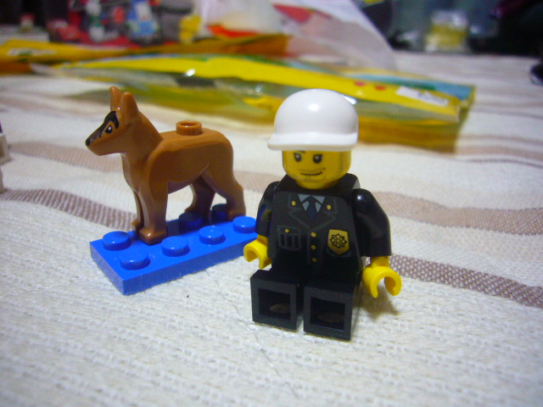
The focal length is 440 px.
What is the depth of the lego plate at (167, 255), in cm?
8.8
